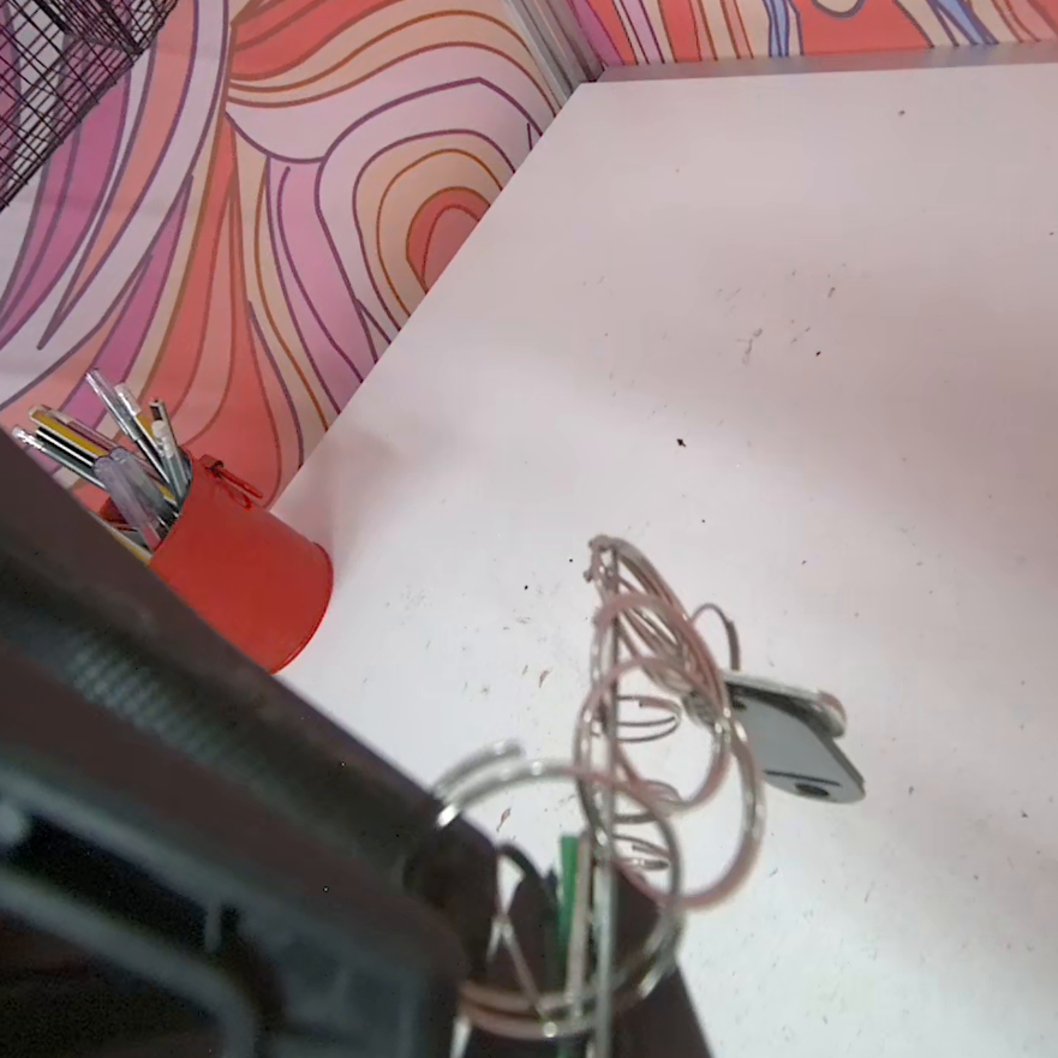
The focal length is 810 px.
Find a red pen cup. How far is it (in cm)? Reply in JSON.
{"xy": [246, 571], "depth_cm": 47.5}
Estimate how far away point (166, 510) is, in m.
0.44
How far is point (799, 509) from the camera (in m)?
0.39
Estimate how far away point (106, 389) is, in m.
0.47
